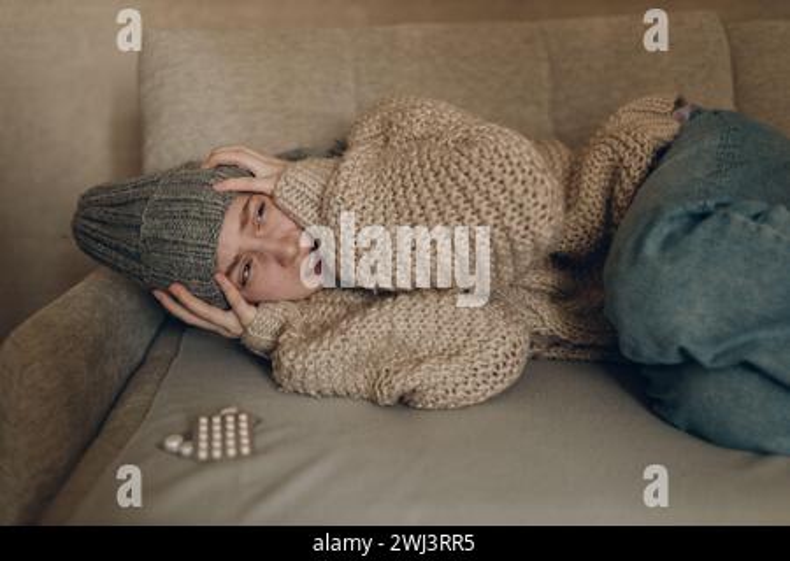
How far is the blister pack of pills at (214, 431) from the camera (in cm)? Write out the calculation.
Endpoints: (158, 443), (254, 431)
Actual size ≈ 10.3 cm
Apparent size = √((254 − 158)² + (443 − 431)²) = 97 px
Focal length ≈ 700 px
Depth = focal length × actual size ÷ apparent size = 700 × 10.3 ÷ 97 = 74.3 cm
